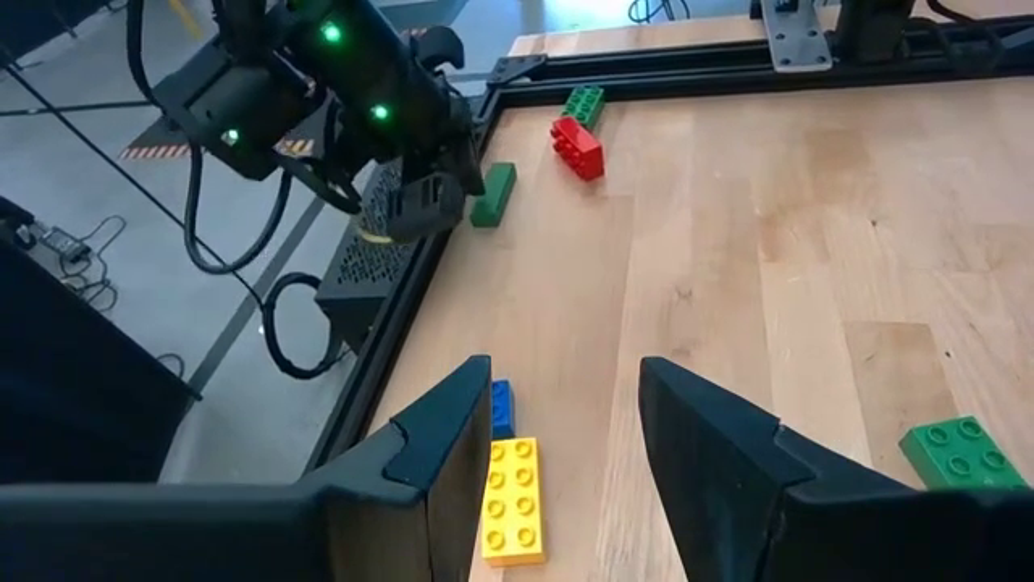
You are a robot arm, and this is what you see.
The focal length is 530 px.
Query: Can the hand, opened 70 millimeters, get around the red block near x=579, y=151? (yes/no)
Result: Yes.
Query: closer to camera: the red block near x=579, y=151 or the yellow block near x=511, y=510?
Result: yellow block
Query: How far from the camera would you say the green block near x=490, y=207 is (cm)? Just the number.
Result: 45.8
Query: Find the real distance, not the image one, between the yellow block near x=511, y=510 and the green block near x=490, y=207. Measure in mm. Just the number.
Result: 263
